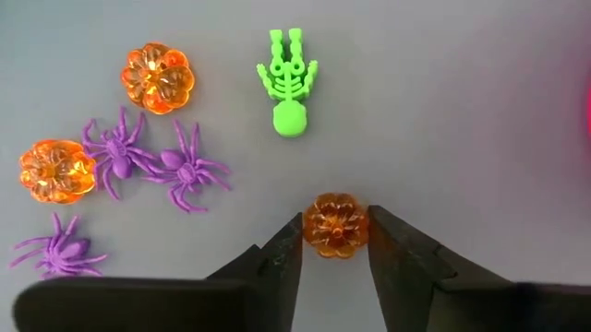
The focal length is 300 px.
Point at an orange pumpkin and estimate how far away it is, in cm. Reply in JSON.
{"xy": [335, 226], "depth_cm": 9.9}
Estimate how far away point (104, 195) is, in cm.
11.3
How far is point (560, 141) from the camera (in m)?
0.104
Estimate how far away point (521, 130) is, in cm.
10.4
